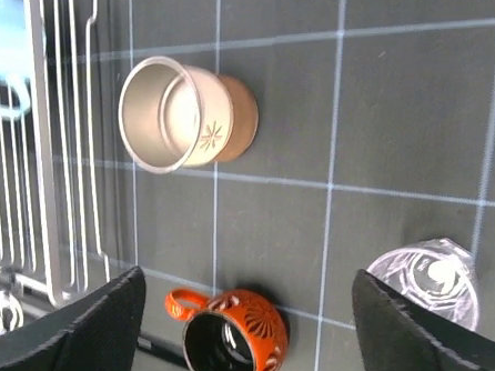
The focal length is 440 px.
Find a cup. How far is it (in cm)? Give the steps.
Location: (185, 116)
Edges: (119, 102), (250, 142)
Size in the image = √((250 - 119)² + (142 - 102)²) = 137 px
Physical size ≈ 10.3 cm
Depth = focal length × physical size / size in the image = 440 × 10.3 / 137 = 33.1 cm
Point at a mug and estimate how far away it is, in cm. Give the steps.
Location: (228, 366)
Edges: (184, 341), (288, 343)
Size in the image = √((288 - 184)² + (343 - 341)²) = 104 px
Physical size ≈ 8.6 cm
Depth = focal length × physical size / size in the image = 440 × 8.6 / 104 = 36.4 cm
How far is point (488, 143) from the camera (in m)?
0.269
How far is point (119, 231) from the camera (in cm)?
47.0
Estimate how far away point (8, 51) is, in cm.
38.8
